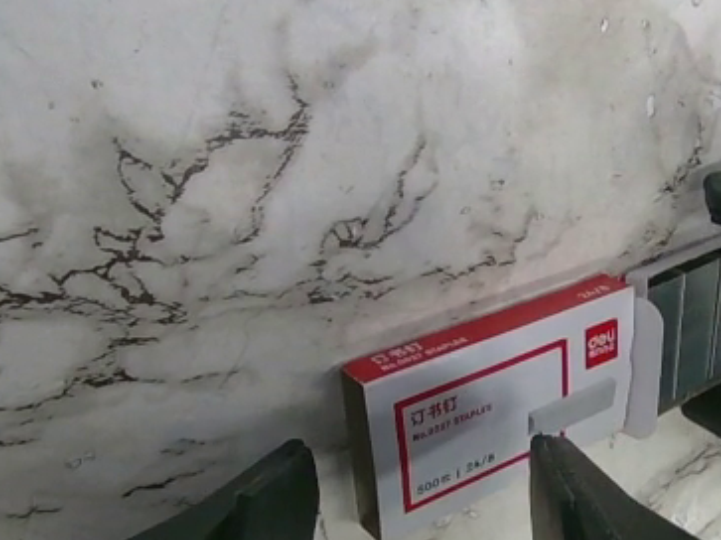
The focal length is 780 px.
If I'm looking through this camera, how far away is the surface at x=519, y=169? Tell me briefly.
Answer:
The surface at x=519, y=169 sits 6.1 in from the camera.
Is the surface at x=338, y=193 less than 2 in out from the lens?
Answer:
no
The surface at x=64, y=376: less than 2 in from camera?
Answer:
no
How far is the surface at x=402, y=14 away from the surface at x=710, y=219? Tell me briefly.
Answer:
The surface at x=710, y=219 lies at a distance from the surface at x=402, y=14 of about 4.1 in.
